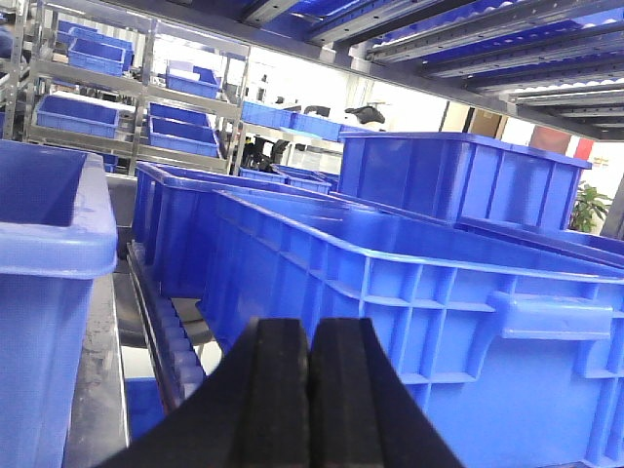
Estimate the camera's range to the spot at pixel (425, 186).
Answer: The spot at pixel (425, 186) sits about 923 mm away.
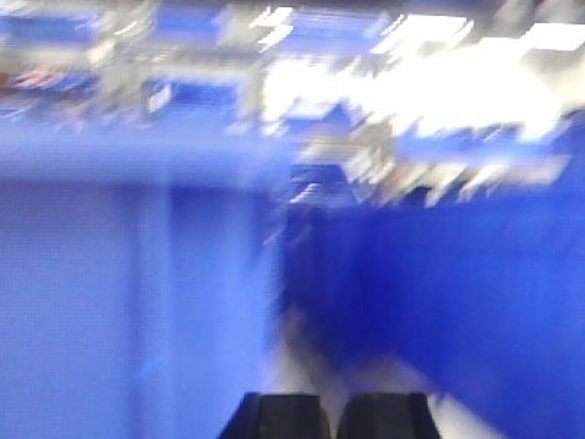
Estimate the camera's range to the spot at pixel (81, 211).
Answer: The spot at pixel (81, 211) sits about 226 mm away.
